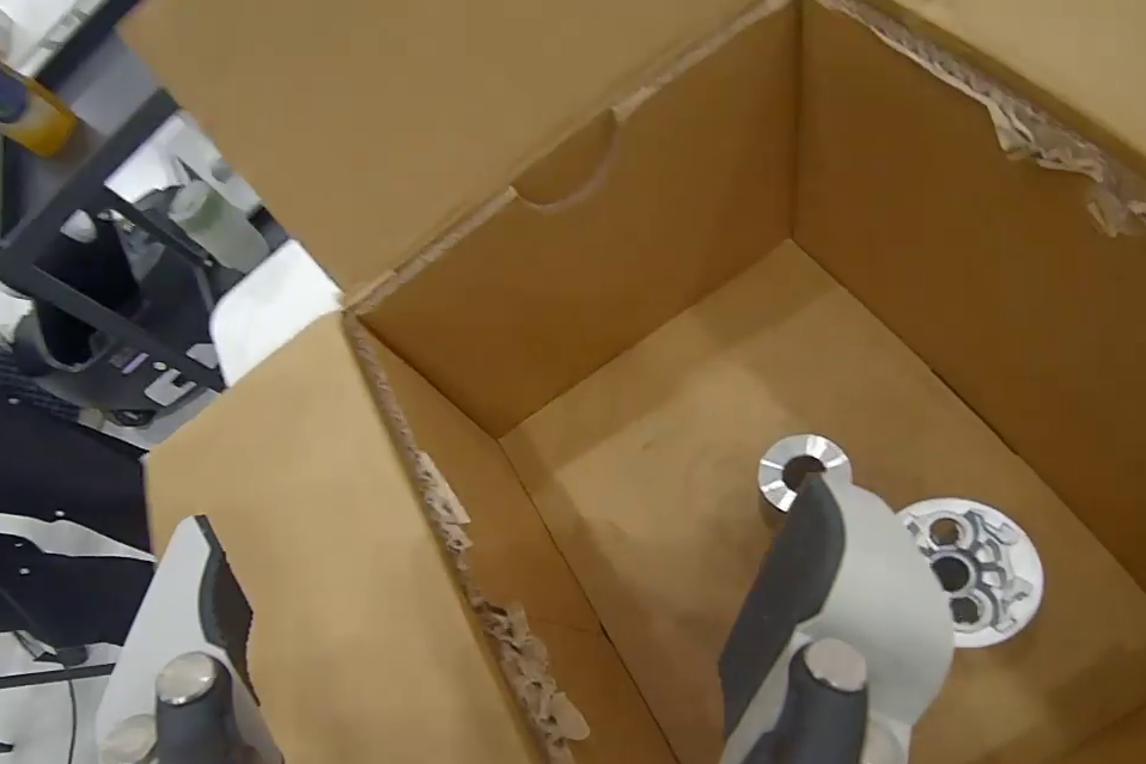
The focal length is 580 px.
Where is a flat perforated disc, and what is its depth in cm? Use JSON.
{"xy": [975, 568], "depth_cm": 21.4}
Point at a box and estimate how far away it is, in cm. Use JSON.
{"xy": [639, 499], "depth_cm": 33.4}
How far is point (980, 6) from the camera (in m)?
0.179
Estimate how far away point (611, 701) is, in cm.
25.0
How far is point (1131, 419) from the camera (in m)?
0.189
